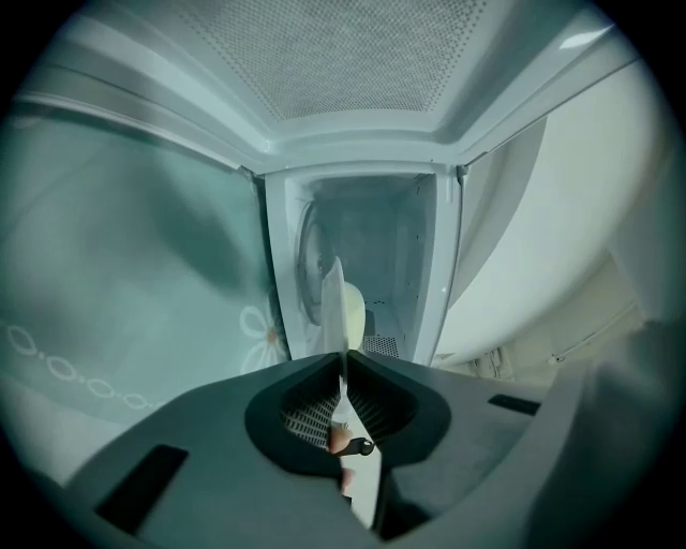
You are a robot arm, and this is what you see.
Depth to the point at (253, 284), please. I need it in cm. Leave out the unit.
19.6
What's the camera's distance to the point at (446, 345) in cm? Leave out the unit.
145.2
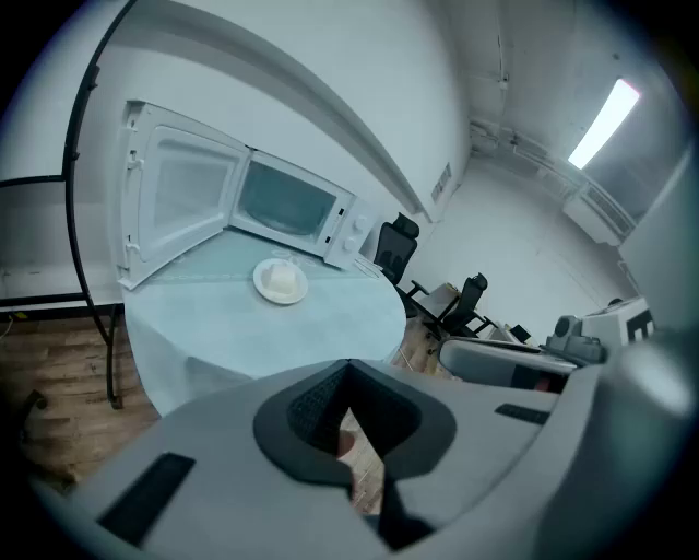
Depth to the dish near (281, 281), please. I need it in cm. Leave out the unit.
32.4
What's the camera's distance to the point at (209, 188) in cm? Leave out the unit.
26.9
